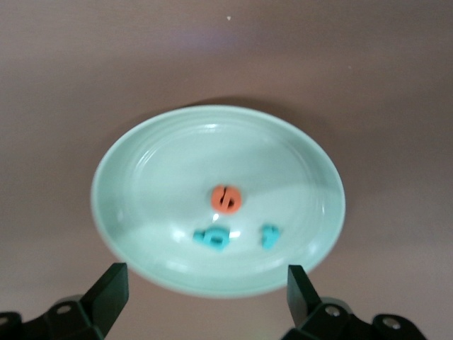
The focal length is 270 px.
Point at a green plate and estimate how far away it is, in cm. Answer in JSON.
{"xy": [159, 219], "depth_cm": 24.9}
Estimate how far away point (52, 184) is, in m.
0.240
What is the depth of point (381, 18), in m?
0.159
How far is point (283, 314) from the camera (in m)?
0.339
